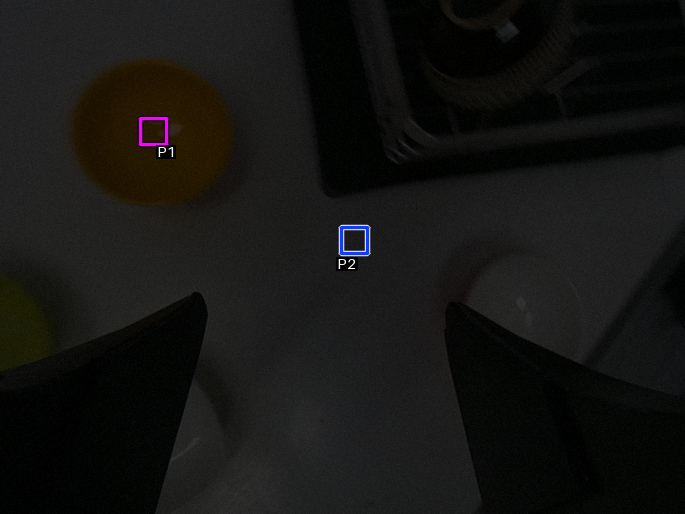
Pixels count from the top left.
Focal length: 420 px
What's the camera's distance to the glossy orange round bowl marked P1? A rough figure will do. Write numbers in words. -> Thirteen inches.
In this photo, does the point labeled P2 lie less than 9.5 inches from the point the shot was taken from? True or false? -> False.
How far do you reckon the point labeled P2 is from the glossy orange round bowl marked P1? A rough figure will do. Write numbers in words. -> Eight inches.
